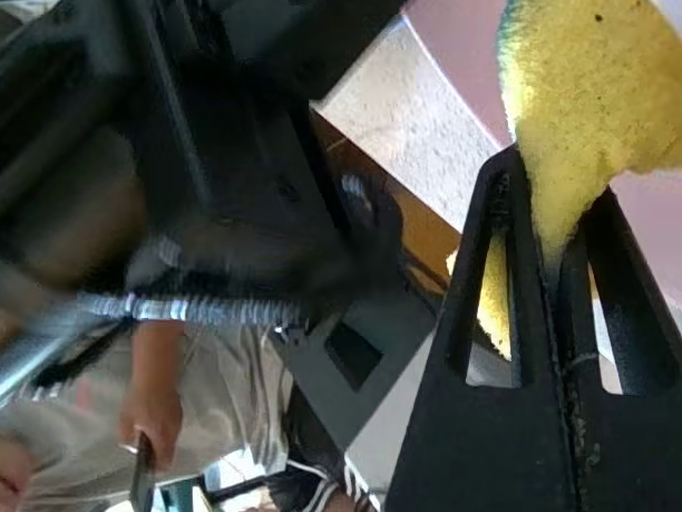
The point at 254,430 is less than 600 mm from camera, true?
no
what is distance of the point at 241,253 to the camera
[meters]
roughly 0.153 m
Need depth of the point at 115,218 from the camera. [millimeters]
roughly 168 mm
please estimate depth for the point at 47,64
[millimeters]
roughly 160 mm
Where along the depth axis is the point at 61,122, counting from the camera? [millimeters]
roughly 159 mm
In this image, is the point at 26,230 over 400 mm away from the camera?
no
